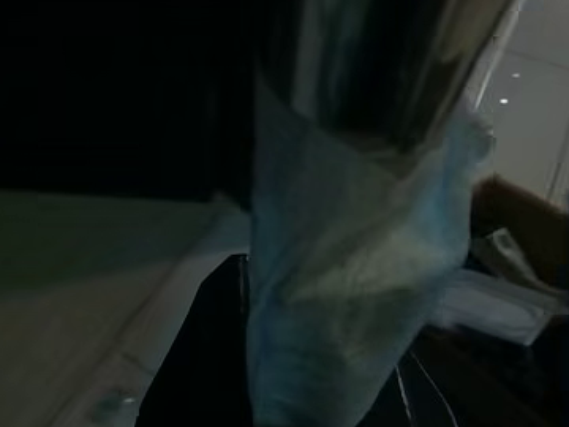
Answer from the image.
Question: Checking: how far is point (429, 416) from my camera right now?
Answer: Somewhere near 7.5 cm.

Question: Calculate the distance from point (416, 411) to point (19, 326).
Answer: About 86.3 cm.

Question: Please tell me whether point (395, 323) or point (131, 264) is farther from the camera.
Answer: Point (131, 264) is more distant.

